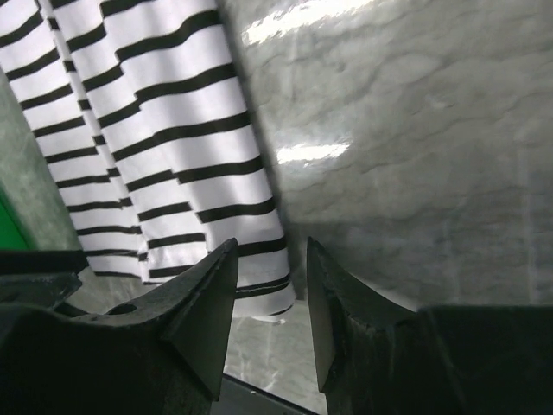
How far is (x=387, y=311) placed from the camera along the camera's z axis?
0.07m

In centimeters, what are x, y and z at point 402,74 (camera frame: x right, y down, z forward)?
(3.5, -3.9, 10.0)

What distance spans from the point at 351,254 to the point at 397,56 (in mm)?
76

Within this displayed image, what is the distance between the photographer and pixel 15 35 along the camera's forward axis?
0.20 metres

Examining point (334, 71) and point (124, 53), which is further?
point (124, 53)

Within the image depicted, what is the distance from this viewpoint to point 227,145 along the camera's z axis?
0.14 meters

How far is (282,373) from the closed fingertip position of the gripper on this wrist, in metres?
0.11

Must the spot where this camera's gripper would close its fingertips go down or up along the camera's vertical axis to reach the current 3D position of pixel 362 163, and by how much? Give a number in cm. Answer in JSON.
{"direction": "up", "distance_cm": 3.3}

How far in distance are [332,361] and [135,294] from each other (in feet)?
0.84

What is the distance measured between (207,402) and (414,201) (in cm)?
9.0

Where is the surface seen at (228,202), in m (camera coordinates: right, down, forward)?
(-0.025, -0.001, 0.153)

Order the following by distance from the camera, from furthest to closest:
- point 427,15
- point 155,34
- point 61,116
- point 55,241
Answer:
1. point 55,241
2. point 61,116
3. point 155,34
4. point 427,15

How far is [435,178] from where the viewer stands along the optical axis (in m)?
0.11

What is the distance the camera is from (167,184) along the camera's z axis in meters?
0.18

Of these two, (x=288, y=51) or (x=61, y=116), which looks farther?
(x=61, y=116)

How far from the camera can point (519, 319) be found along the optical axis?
0.03 m

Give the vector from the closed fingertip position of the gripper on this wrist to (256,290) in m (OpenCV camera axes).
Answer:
(-0.008, 0.022, 0.011)

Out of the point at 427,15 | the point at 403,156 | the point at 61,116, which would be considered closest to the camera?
the point at 427,15

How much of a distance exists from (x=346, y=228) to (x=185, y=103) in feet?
0.28

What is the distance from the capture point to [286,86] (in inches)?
4.85

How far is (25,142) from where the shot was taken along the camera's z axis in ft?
0.90

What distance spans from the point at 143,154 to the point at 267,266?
9.0 cm

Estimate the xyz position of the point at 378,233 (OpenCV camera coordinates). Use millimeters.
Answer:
(36, 11, 129)

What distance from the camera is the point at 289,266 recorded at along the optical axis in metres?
0.16

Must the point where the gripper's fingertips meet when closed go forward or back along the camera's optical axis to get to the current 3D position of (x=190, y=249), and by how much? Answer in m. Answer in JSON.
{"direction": "forward", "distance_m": 0.043}

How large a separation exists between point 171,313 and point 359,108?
0.08m

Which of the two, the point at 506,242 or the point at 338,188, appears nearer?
the point at 506,242
